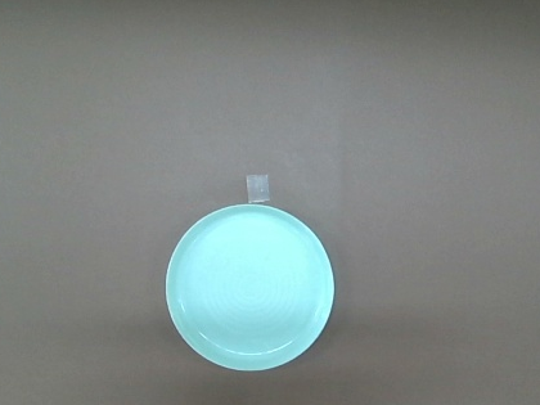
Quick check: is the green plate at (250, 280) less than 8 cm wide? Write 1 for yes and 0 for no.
0
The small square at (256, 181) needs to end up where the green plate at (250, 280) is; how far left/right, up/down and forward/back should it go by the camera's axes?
left by 0.7 cm, then down by 11.1 cm, then forward by 0.7 cm
